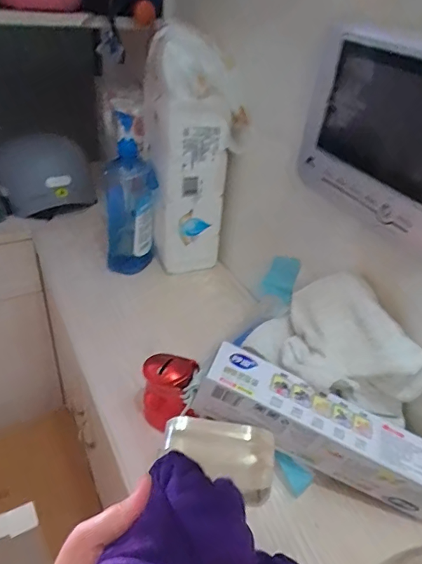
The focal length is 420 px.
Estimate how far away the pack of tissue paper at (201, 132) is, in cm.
75.4
